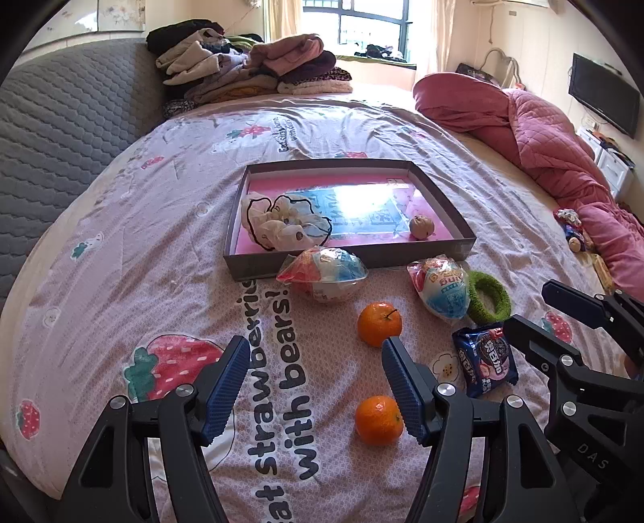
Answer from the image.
> Has the white scrunchie at (281, 225) got more than 13 cm of space between it and the camera? True or false?
true
> Could you estimate how far the spot at (247, 146) is from the camera (centimetres)?
It's roughly 49.2 cm from the lens.
> Which is nearer to us in this shot, the spot at (240, 318) or the shallow grey box at (386, 257)?
The spot at (240, 318).
> So how far away from us is the small brown ball at (421, 227) in this picture (centimetres)?
28.6 cm or so.
> Work out how far the spot at (404, 329) is from the camera's viewpoint. Give it in centimetres.
22.1 cm or so.
